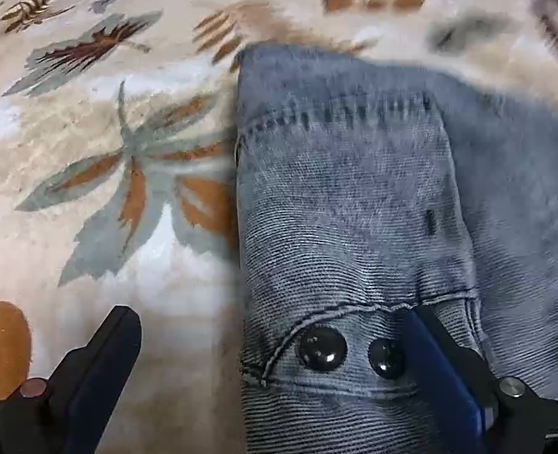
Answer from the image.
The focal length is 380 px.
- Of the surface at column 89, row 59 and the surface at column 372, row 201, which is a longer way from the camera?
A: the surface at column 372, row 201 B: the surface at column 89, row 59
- B
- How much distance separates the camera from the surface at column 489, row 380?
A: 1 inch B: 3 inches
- B
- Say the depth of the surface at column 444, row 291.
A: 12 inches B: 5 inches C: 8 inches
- B
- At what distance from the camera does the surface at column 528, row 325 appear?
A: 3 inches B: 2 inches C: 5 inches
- C
